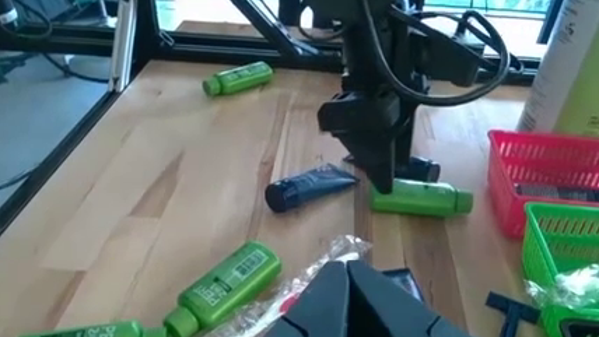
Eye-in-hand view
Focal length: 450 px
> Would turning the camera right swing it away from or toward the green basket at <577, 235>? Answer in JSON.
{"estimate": "toward"}
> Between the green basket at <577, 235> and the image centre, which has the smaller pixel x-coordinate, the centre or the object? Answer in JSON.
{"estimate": "the centre"}
